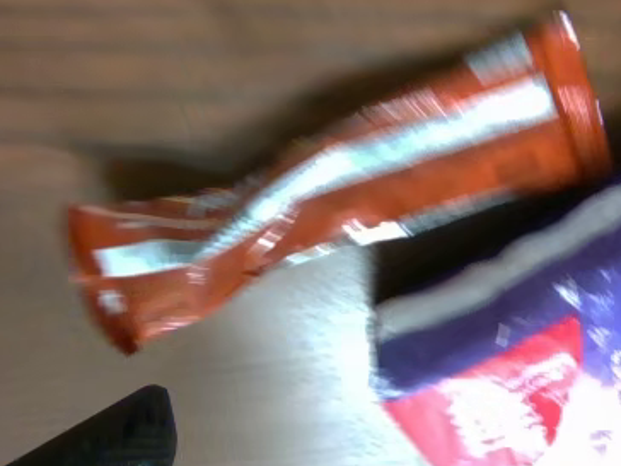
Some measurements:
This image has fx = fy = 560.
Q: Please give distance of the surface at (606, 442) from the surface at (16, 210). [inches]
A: Somewhere around 8 inches.
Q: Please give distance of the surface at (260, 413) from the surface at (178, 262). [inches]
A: Somewhere around 3 inches.
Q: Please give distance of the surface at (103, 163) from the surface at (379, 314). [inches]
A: Somewhere around 4 inches.
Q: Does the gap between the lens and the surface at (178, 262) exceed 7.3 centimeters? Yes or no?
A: Yes
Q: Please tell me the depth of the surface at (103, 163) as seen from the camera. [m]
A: 0.19 meters from the camera.
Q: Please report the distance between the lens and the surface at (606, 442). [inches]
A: Somewhere near 6 inches.
